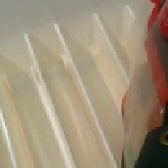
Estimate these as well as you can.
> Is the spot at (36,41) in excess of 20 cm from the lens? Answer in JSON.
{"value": true}
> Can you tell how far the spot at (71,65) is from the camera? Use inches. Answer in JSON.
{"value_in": 11.8}
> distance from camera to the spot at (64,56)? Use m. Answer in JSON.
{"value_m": 0.302}
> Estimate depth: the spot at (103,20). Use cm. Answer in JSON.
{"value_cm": 28.2}
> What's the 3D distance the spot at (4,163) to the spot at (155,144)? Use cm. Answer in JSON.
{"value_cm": 22.4}
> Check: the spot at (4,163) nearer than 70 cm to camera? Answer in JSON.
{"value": true}
